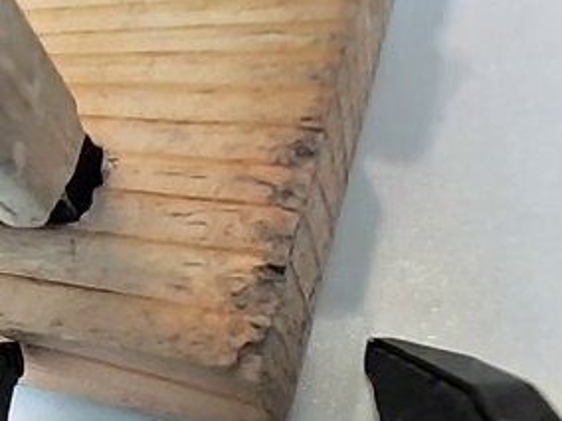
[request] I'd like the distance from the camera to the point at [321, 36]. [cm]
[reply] 10.8 centimeters or so.
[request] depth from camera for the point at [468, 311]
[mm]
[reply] Maybe 117 millimeters.
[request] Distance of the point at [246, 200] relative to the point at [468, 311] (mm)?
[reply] Roughly 52 millimeters in a straight line.
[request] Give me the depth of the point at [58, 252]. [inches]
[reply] 3.4 inches or so.
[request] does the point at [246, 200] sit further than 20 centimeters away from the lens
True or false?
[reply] False
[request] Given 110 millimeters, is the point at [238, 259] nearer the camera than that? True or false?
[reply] True
